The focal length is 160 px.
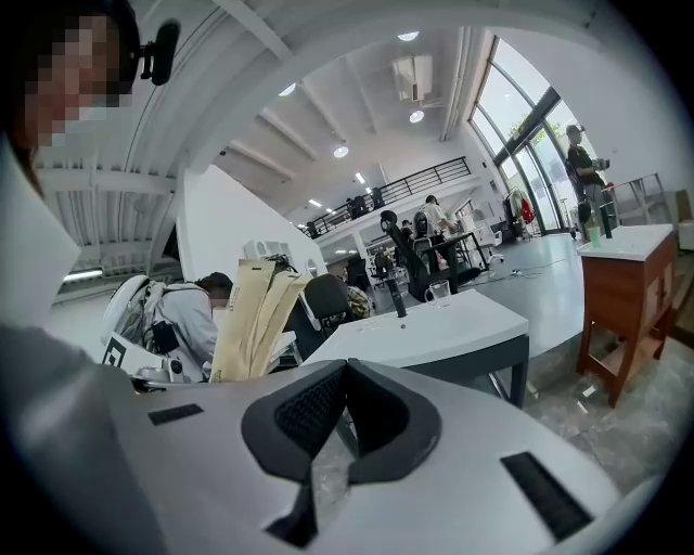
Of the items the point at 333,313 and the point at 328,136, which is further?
the point at 328,136

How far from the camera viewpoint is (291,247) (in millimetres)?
3702

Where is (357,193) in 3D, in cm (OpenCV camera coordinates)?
(35.6, -367.6, 656.4)

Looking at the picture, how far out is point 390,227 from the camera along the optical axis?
119.5 cm

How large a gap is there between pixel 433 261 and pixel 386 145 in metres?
6.27

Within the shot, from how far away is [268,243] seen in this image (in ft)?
9.51

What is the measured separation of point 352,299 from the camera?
6.751 feet

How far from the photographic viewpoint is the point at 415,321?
1.961 ft

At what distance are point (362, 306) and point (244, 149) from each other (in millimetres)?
5943

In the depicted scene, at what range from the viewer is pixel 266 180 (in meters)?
5.68

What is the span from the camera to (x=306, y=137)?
463.2 cm

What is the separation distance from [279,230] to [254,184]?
13.278ft

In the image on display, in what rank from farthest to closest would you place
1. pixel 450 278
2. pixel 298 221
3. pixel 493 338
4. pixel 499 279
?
1. pixel 298 221
2. pixel 499 279
3. pixel 450 278
4. pixel 493 338

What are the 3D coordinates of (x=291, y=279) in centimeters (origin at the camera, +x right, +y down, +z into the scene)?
(-6.6, 0.0, 18.2)

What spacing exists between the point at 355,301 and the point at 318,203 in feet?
20.41

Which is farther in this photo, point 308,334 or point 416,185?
point 416,185

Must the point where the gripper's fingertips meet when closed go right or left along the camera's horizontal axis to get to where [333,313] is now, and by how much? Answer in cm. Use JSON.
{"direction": "left", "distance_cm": 14.7}

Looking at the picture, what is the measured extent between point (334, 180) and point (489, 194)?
5820 millimetres

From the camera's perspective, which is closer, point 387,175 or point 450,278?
point 450,278

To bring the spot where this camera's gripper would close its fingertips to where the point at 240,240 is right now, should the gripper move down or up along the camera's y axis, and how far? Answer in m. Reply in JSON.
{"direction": "up", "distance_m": 0.695}

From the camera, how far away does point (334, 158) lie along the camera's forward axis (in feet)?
18.96

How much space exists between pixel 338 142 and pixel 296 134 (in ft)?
5.55

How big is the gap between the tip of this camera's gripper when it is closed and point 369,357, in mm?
418

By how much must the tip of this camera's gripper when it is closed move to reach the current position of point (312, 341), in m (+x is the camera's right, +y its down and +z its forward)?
(-0.343, 0.558, 1.408)

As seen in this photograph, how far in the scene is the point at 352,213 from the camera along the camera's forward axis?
6.30m

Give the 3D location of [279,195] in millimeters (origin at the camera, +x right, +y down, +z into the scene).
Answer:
(-3131, -3751, 6585)

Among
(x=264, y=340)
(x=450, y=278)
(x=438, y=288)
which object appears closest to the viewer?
(x=264, y=340)
